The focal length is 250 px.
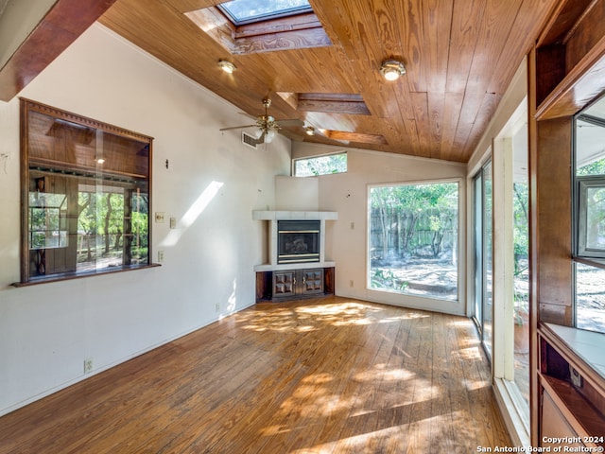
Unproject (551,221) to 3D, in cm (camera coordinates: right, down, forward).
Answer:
(117, -2, 119)

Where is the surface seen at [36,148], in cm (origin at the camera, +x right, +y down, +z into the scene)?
(-212, -62, 202)

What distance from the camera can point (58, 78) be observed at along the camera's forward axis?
2.10 meters

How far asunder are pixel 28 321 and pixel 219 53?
2.75m

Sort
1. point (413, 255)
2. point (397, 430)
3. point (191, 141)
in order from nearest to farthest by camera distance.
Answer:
point (397, 430) < point (191, 141) < point (413, 255)

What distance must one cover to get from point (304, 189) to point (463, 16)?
13.4 feet

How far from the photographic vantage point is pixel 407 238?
441cm

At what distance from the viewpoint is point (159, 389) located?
7.25ft

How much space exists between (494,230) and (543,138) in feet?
3.88

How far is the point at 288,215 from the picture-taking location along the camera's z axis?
4.72m

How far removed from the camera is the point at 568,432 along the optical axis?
981mm

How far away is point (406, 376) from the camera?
2.39 m

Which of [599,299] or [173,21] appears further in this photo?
[173,21]

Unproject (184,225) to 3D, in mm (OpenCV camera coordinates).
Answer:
(-1512, -18, 3258)

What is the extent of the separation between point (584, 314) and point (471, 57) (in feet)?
4.58

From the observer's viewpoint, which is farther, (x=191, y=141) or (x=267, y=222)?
(x=267, y=222)

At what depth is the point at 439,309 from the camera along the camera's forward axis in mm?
4086

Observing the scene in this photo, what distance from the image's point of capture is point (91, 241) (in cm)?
239

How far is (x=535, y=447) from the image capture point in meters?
1.28

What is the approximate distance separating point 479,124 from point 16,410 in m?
4.48

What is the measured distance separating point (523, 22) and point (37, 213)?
10.9 ft

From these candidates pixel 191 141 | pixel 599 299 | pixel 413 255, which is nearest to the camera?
pixel 599 299

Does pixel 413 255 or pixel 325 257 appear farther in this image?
pixel 325 257
